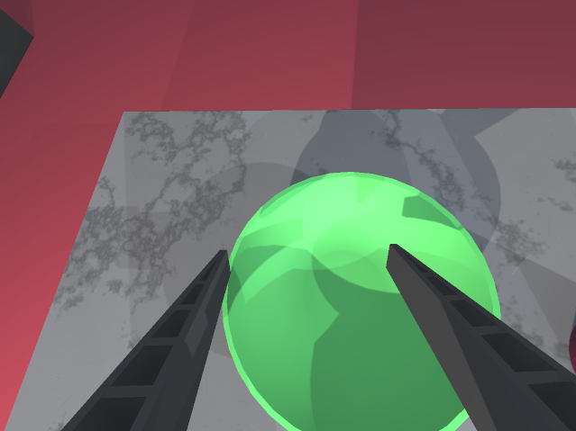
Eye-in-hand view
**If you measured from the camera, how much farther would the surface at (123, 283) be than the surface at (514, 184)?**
Around 3.0 centimetres, I think.

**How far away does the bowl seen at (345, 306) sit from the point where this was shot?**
16.1 centimetres or so.

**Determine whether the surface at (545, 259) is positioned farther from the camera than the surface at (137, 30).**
No

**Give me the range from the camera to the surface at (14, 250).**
Roughly 126.4 centimetres.

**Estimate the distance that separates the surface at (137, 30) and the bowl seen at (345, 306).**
Estimated: 222.8 centimetres.

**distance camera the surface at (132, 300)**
Depth: 19.3 centimetres.

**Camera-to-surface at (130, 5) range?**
172.2 centimetres.

